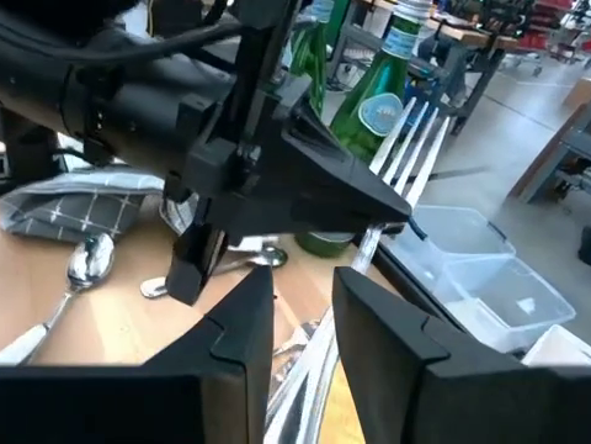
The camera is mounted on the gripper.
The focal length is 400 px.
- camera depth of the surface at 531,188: 301.3 cm
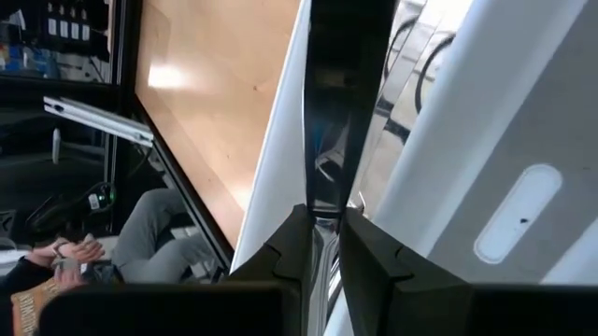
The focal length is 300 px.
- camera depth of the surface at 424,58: 12.4 cm
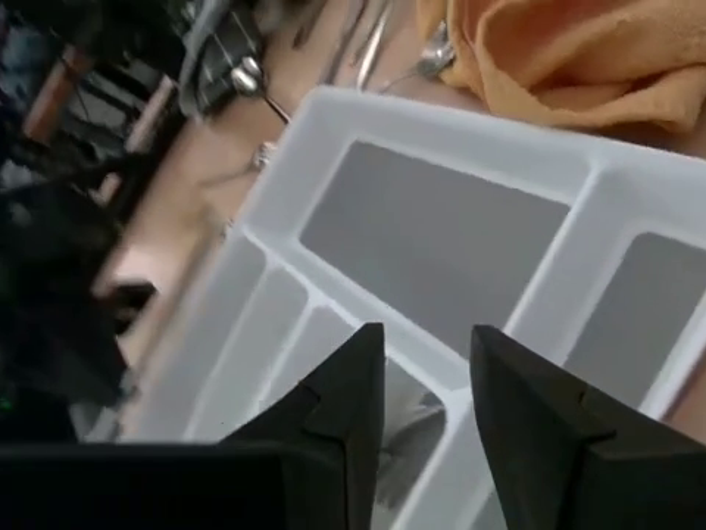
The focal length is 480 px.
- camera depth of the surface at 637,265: 20.7 cm
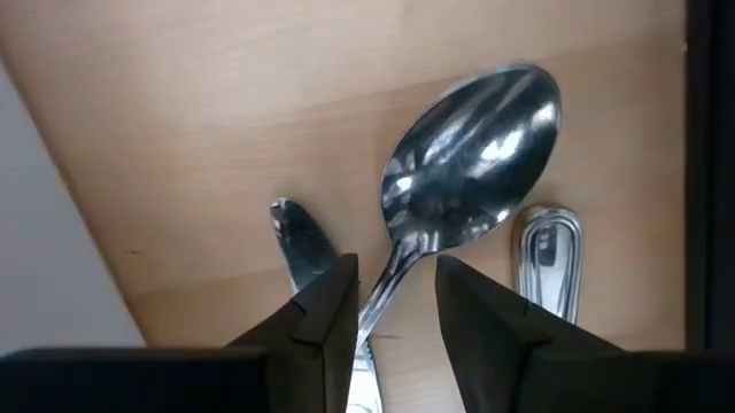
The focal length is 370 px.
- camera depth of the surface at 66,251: 11.8 cm
